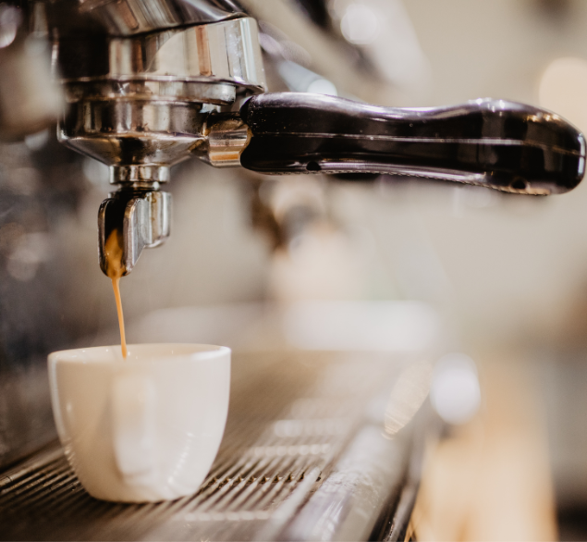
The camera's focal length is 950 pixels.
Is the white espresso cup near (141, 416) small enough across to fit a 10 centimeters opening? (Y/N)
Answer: Y.
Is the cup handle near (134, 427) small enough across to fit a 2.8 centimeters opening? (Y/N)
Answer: Y.
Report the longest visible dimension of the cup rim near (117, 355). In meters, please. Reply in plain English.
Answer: In the real world, the longest dimension of the cup rim near (117, 355) is about 0.066 meters.
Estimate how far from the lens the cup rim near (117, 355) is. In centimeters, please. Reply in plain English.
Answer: The cup rim near (117, 355) sits 36.4 centimeters from the camera.
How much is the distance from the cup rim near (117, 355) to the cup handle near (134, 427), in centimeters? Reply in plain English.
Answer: The distance from the cup rim near (117, 355) to the cup handle near (134, 427) is 4.9 centimeters.
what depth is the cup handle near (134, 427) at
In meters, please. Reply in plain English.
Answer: The estimated depth of the cup handle near (134, 427) from the camera is 0.321 meters.
